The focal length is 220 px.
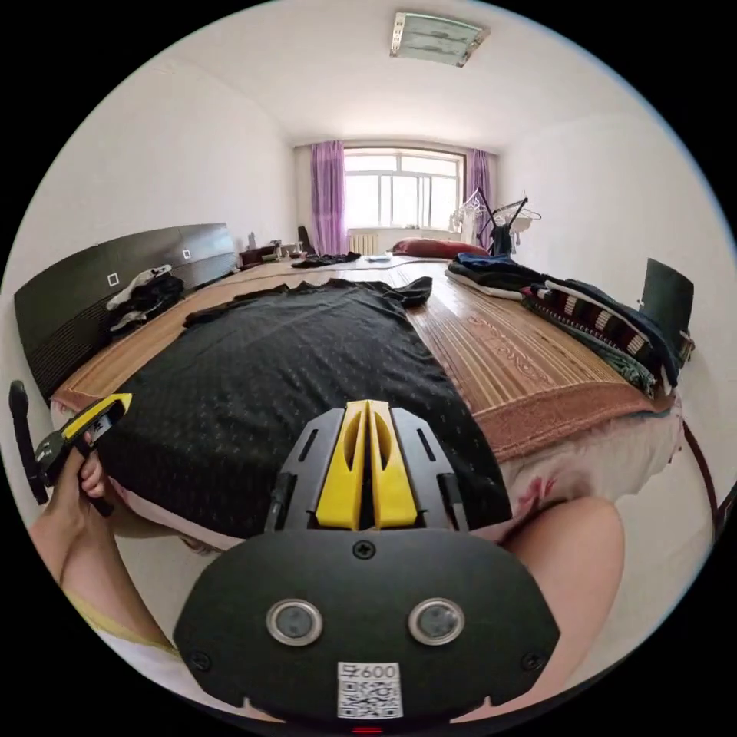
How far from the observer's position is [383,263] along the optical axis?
4.155 feet

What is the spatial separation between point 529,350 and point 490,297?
0.376 m

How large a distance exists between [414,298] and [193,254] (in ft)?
6.912

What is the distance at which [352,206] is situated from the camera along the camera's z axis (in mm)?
3701

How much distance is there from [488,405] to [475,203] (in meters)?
3.848

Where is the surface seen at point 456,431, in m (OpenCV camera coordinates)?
(0.087, 0.053, 0.204)

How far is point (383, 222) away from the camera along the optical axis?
3.877 m

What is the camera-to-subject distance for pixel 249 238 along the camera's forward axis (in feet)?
7.269

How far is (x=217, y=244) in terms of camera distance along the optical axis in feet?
5.533

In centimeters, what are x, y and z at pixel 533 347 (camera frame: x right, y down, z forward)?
(27.4, -5.2, 29.7)

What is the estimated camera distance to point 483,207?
239.0cm

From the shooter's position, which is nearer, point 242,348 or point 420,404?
point 420,404

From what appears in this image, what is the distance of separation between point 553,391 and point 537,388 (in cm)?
2.2

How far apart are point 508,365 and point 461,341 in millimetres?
104

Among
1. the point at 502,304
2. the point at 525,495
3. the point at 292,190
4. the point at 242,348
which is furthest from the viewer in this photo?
the point at 292,190

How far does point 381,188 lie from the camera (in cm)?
345.4

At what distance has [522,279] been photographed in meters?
0.585

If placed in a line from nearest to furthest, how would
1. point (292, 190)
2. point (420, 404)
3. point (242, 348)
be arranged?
point (420, 404), point (242, 348), point (292, 190)

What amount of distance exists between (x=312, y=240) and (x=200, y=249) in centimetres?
302.3

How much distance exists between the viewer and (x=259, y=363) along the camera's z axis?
0.349 m

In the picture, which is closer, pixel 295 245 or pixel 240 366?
pixel 240 366

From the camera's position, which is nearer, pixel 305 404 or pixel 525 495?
pixel 525 495

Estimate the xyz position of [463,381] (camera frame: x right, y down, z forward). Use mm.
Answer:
(124, 3, 271)
